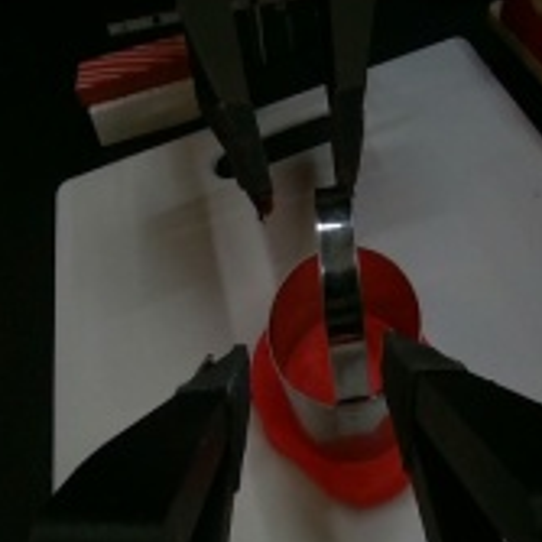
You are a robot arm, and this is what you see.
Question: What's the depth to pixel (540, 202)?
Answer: Approx. 10.4 in

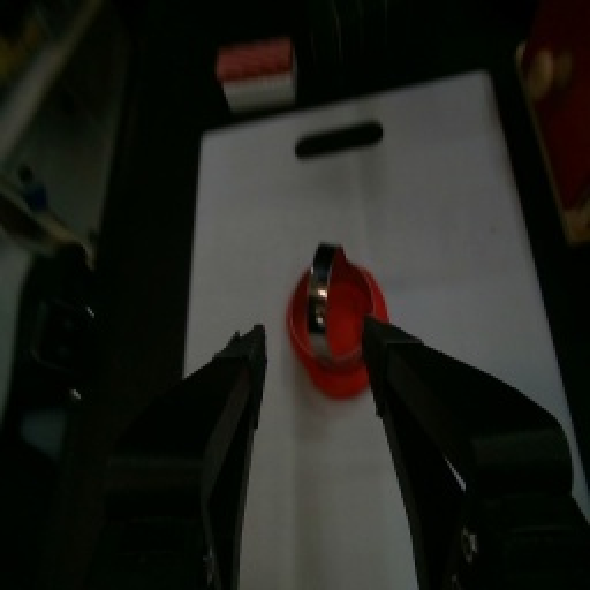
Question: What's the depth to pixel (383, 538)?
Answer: Approx. 9.2 in

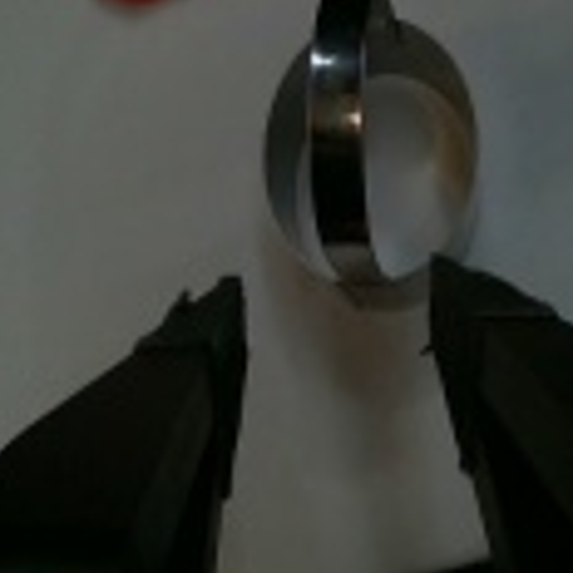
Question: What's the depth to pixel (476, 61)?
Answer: Approx. 9.0 in

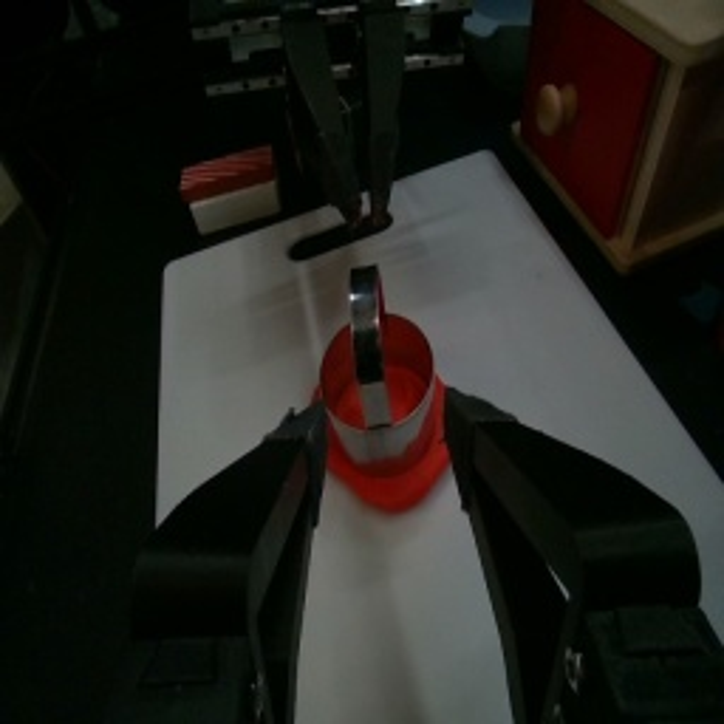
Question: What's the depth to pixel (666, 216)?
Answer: Approx. 10.5 in

